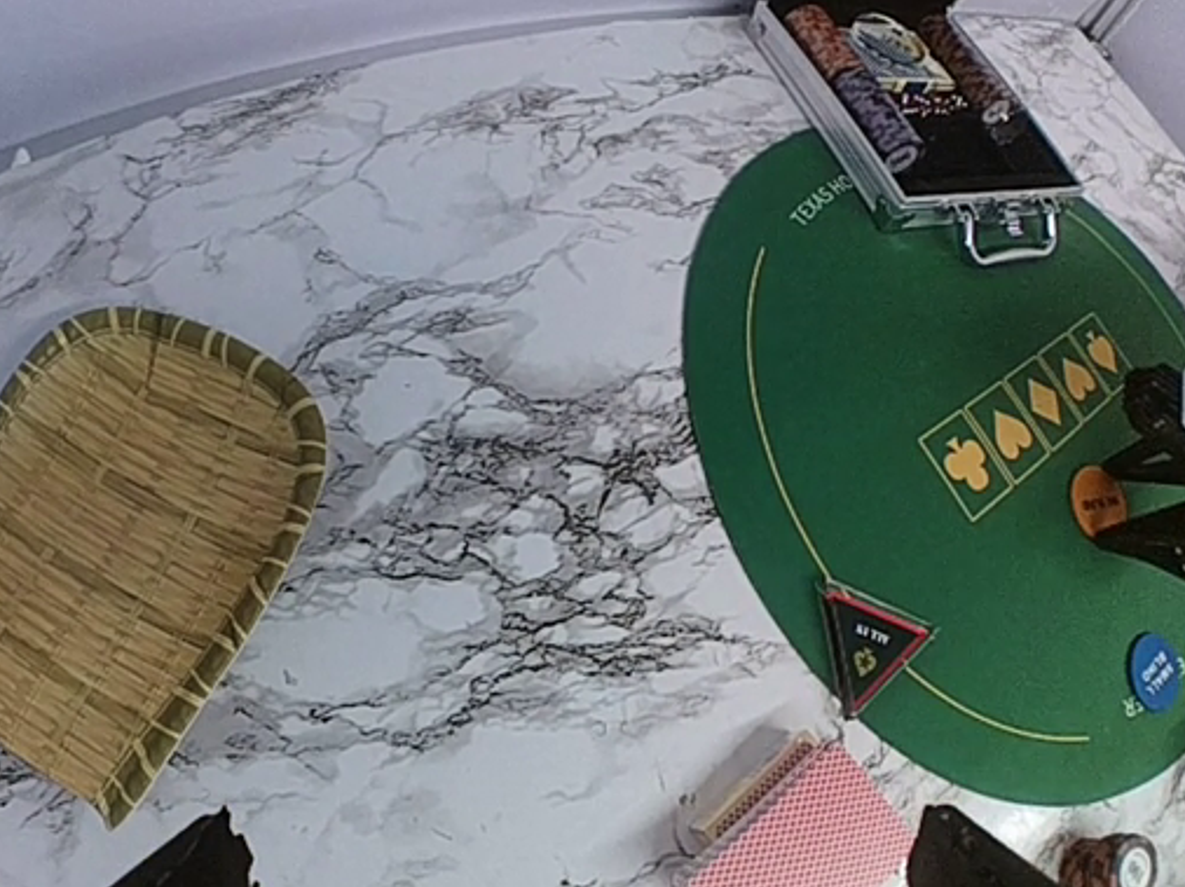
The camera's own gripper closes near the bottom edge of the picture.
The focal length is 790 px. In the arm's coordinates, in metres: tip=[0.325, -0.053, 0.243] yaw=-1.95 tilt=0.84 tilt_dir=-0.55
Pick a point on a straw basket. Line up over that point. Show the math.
Straw basket: at (125, 518)
Spot straight below the gripper: (478, 803)
Gap right in the picture ≈ -0.165 m
Gap up in the picture ≈ 0.115 m
Picture right, in the arm's axes = (cos(yaw), sin(yaw)) = (cos(-1.95), sin(-1.95)) = (-0.370, -0.929)
Picture up, in the arm's axes = (-sin(yaw), cos(yaw)) = (0.929, -0.370)
Move = gap right × picture right + gap up × picture up = -0.165 × (-0.370, -0.929) + 0.115 × (0.929, -0.370) = (0.168, 0.111) m
New position = tip + move = (0.325, -0.053) + (0.168, 0.111) = (0.493, 0.058) m
Length of the move = √(0.168² + 0.111²) = 0.201 m
Already lined up (within 0.02 m)? 0.201 ≥ 0.02, so no
